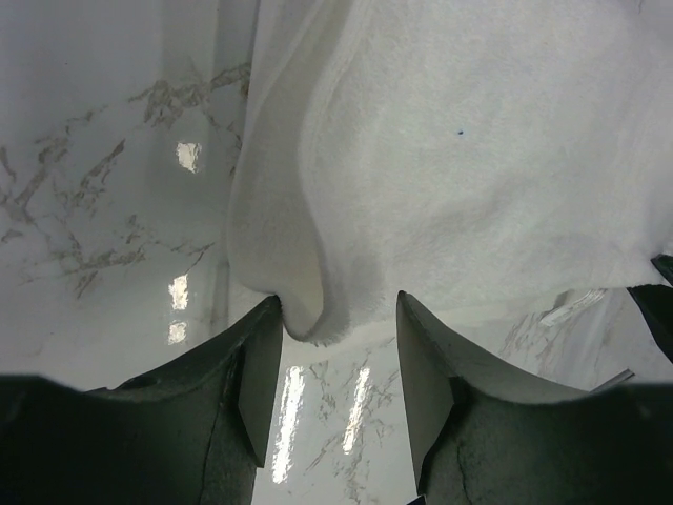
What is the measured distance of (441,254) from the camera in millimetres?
197

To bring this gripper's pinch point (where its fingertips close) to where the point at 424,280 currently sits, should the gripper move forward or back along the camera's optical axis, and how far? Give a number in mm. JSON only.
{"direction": "forward", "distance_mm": 47}

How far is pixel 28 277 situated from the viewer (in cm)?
12.6

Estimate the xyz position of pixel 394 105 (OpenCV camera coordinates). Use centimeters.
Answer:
(2.0, -5.6, 15.4)

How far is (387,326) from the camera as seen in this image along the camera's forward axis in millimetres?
235

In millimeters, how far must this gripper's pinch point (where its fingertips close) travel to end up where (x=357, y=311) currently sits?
24

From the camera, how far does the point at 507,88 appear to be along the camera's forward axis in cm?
18.4

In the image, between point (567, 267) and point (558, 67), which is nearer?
point (558, 67)

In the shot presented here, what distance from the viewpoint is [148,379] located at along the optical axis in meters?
0.077

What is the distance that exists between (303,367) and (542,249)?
16.6cm

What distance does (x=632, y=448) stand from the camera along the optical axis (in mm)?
33

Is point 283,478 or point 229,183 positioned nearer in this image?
point 229,183

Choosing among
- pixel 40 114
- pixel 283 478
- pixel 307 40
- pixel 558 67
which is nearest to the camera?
pixel 40 114

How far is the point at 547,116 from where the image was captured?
0.214 m

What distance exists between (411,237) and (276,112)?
0.081m

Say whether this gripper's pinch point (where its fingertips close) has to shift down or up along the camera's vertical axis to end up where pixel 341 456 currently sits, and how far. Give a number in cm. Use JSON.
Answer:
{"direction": "down", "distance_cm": 11.0}

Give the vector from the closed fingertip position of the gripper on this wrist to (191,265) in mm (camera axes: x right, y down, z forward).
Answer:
(-56, -14, 8)

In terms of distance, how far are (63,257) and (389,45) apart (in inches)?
5.10

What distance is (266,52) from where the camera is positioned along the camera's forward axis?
14.4 centimetres

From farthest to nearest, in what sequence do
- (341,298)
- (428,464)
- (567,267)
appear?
(567,267) → (341,298) → (428,464)

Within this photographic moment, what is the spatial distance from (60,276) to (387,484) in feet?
0.913

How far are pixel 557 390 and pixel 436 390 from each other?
2.4cm

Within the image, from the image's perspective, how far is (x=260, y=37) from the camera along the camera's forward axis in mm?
143

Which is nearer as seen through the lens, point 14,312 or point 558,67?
point 14,312

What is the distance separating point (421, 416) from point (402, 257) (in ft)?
0.300

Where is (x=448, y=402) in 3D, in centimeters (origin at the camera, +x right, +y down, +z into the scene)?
(1.9, 2.7, 7.5)

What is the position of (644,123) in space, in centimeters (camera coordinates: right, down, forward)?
(21.4, -9.3, 28.9)
